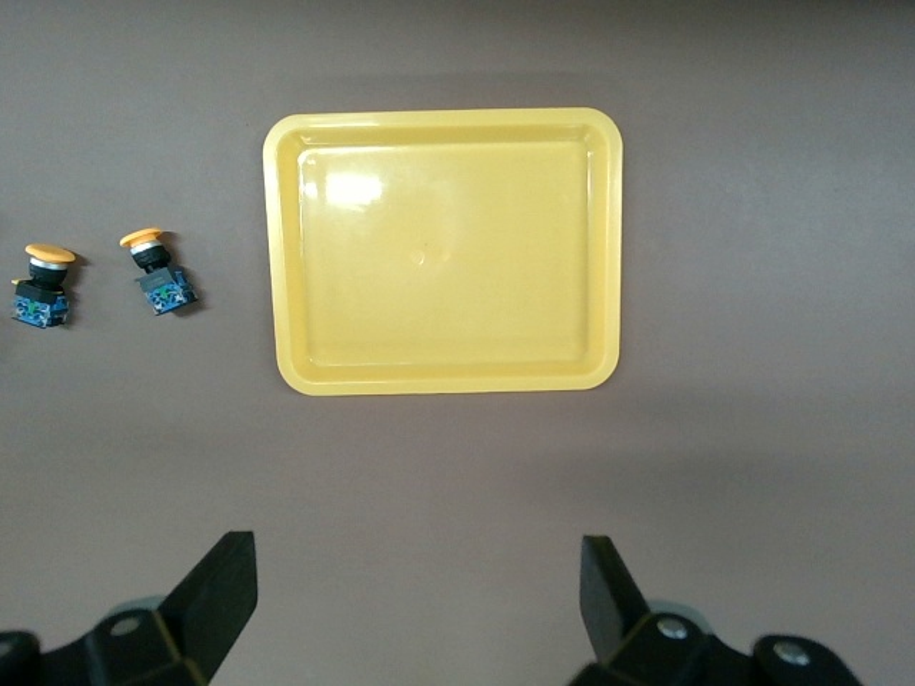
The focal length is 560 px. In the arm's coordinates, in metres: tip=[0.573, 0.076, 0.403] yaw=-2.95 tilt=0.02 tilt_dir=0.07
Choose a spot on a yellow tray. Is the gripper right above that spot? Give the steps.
Yellow tray: at (443, 372)
Where the gripper would land: (453, 358)
Error right in the picture ~ -0.010 m
Error up in the picture ~ -0.013 m
Picture right, in the arm's axes = (cos(yaw), sin(yaw)) = (cos(-2.95), sin(-2.95)) = (-0.982, -0.190)
Picture up, in the arm's axes = (-sin(yaw), cos(yaw)) = (0.190, -0.982)
Move = error right * picture right + error up * picture up = -0.010 * (-0.982, -0.190) + (-0.013) * (0.190, -0.982) = (0.007, 0.015) m
New position = tip + move = (0.573, 0.076) + (0.007, 0.015) = (0.580, 0.091) m
Distance to move = sqrt(0.007**2 + 0.015**2) = 0.017 m
Lined up (within 0.02 m)? 0.017 < 0.02, so yes
